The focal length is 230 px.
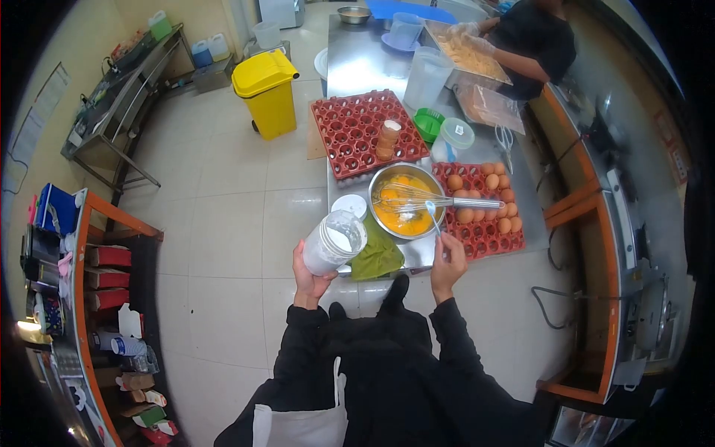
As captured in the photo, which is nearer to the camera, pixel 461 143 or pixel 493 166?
pixel 461 143

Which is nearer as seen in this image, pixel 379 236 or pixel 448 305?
pixel 448 305

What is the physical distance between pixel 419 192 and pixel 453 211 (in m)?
0.11

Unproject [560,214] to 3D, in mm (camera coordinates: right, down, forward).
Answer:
(1644, -60, 1254)

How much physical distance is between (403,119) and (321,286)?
0.55m

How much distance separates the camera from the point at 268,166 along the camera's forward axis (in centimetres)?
159.7

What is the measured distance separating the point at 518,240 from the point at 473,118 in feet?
1.55

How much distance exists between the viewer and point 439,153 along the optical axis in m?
0.66

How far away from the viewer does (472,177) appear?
0.63 metres

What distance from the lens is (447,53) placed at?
0.85 meters

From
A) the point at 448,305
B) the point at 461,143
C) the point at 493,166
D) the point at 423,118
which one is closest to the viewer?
the point at 448,305

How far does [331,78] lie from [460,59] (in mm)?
664

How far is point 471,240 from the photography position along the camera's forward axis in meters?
0.56

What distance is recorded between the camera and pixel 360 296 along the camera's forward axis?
1.38 m

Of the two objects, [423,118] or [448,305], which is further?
[423,118]

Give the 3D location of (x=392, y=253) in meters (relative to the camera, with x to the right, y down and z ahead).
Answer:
(0.100, 0.078, 0.565)

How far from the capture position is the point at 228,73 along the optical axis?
5.385ft

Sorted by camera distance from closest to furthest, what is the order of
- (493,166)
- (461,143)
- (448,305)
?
(448,305)
(461,143)
(493,166)

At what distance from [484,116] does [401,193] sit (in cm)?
49.9

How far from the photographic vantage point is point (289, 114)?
1.51 meters

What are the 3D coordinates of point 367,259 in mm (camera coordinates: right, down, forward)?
(37, 92, 554)

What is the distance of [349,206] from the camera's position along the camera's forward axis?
22.86 inches

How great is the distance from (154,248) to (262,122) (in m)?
1.21
